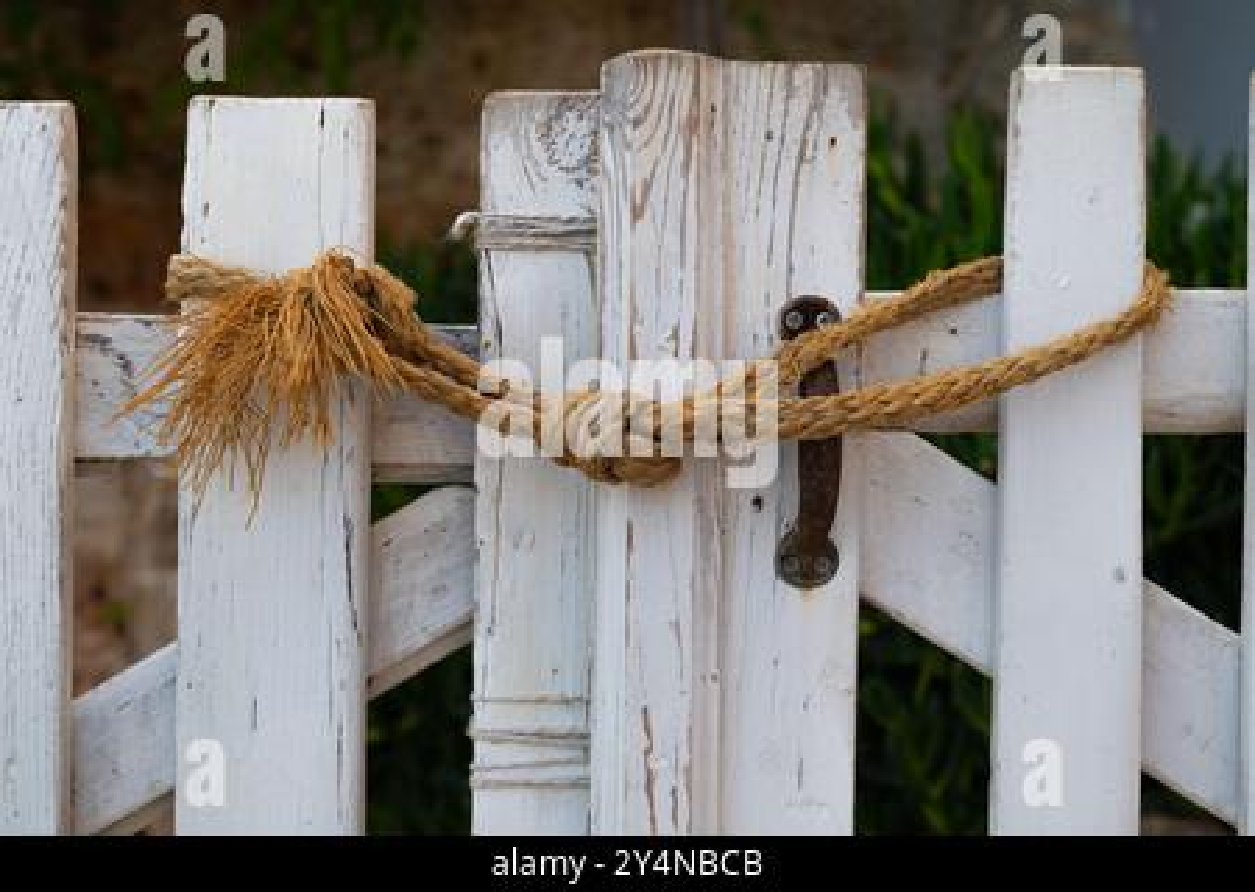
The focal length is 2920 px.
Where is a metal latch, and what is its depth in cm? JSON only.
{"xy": [812, 466], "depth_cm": 156.5}
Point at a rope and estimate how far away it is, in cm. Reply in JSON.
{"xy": [383, 344], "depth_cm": 156.2}
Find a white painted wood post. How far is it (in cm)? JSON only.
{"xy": [698, 539], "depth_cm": 157.0}
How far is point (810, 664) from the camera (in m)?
1.581
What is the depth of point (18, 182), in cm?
158.6
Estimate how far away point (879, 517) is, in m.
1.596
